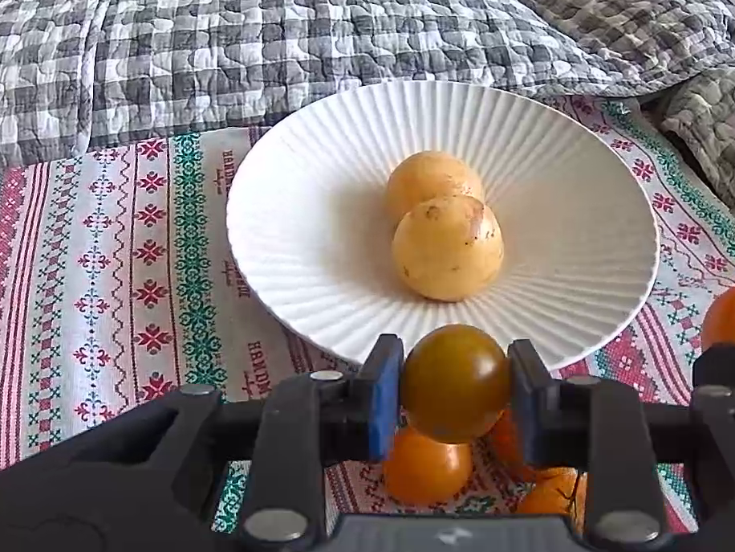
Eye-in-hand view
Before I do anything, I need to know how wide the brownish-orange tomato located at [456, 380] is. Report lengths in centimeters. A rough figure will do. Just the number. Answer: 3
